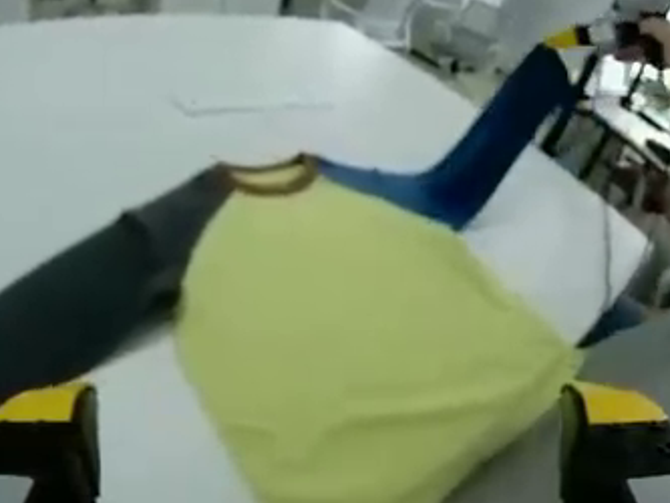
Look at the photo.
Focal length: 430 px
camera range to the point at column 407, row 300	428 millimeters.
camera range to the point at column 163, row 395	286 millimeters.
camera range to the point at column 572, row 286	524 millimeters.
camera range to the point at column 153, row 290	340 millimeters.
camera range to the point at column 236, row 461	265 millimeters.
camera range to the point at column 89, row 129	499 millimeters.
